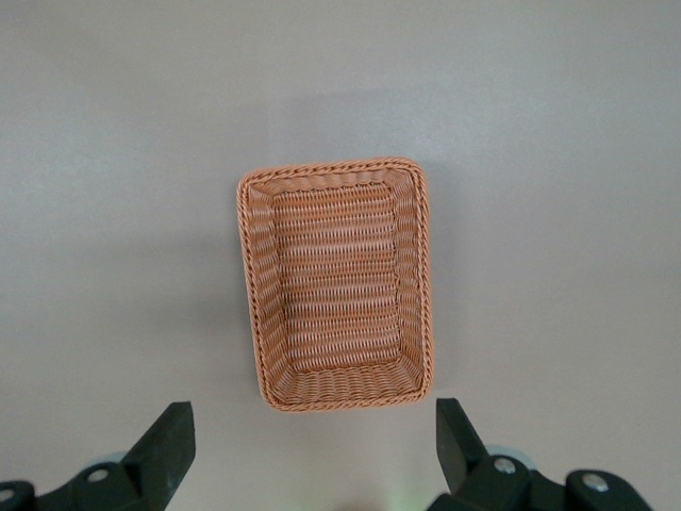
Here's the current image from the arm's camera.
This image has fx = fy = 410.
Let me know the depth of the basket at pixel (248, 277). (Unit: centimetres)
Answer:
54.3 cm
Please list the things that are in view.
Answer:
A woven basket, two black gripper fingers and a plain grey surface are in view.
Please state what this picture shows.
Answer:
The picture shows an empty, rectangular woven basket on a plain grey surface, with the black fingers of a gripper visible at the bottom edge.
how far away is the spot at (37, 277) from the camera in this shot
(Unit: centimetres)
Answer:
61.2 cm
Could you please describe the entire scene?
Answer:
A light brown woven basket with a braided rim rests on a smooth, pale grey surface and contains nothing. Two black gripper fingers extend into view from the lower left and lower right. Soft shadows and faint reflections appear on the surface around the basket.
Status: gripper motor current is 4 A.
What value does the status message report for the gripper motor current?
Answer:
4 A.
